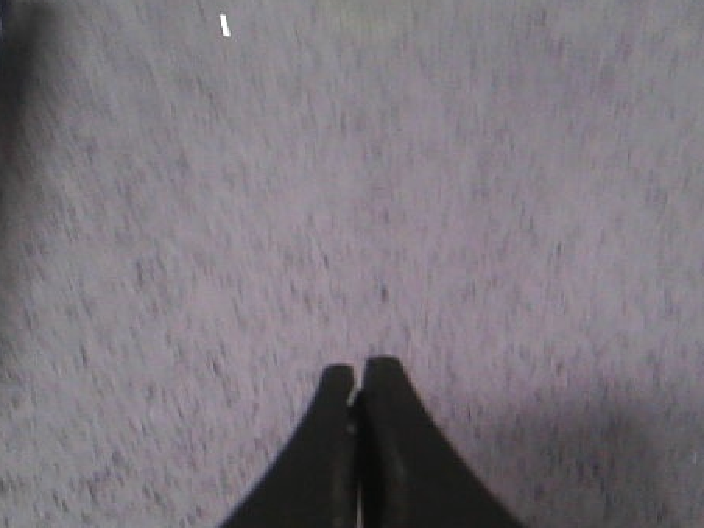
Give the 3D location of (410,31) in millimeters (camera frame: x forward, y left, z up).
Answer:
(369, -29, 114)

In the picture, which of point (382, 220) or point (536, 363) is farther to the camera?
point (382, 220)

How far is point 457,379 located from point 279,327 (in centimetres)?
6.9

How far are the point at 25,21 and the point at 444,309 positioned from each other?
0.813 feet

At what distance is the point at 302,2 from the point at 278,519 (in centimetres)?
34.2

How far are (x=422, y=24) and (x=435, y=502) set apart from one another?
1.073 feet

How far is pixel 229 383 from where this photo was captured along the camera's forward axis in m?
0.284

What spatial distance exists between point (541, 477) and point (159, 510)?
0.424 feet

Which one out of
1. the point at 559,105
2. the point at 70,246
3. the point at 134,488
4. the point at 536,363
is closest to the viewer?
the point at 134,488

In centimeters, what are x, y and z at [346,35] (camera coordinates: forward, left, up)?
(36.8, 0.3, 11.2)

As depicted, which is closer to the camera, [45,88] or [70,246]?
[70,246]

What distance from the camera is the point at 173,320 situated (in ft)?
0.970

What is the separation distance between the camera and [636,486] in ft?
0.880

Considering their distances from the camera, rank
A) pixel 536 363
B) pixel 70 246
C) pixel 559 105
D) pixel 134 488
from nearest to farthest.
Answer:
pixel 134 488 → pixel 536 363 → pixel 70 246 → pixel 559 105

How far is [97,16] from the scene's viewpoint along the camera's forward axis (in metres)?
0.372

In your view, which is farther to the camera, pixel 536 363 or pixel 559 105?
pixel 559 105

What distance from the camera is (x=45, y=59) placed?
0.359m

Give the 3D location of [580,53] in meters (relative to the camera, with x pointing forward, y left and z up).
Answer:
(0.363, -0.110, 0.101)

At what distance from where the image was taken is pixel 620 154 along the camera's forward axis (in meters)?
0.334

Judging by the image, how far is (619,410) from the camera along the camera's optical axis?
11.04 inches

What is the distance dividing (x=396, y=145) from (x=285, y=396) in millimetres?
122

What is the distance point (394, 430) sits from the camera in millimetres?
92

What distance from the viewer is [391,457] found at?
0.286 feet
